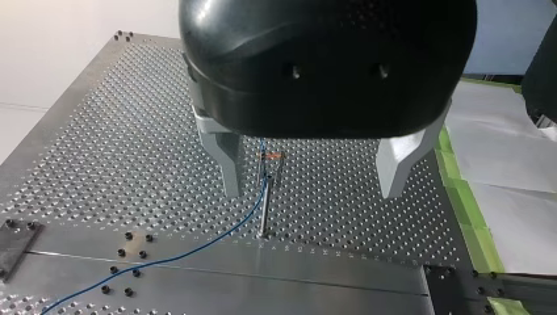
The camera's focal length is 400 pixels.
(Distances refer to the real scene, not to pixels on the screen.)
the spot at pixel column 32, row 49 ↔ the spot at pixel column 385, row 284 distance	171.7 centimetres
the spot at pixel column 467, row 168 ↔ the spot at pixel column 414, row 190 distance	15.1 centimetres
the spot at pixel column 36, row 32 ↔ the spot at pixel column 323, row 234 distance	155.3 centimetres
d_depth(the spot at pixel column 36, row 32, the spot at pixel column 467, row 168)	77.6 centimetres
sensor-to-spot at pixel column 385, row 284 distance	58.5 centimetres
